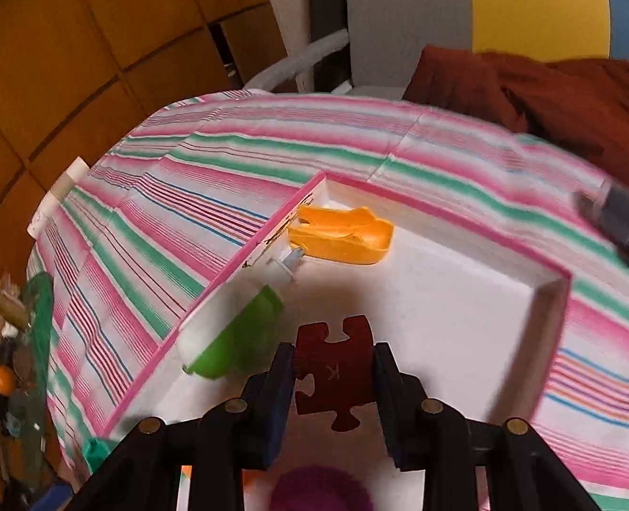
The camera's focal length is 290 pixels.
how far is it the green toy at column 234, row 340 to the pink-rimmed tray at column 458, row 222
143 millimeters.

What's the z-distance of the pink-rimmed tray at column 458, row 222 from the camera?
160 millimeters.

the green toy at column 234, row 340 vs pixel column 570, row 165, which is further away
Pixel column 570, row 165.

